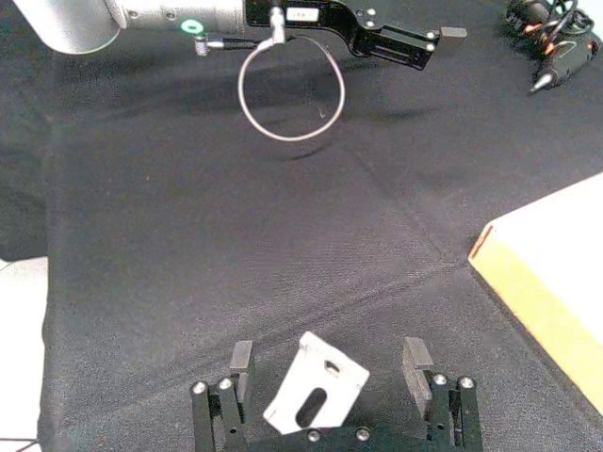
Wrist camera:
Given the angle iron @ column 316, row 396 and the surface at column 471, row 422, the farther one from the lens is the angle iron @ column 316, row 396.
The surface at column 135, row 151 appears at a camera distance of 316 mm.
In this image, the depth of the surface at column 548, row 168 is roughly 304 mm.
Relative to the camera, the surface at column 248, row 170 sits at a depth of 302 mm.
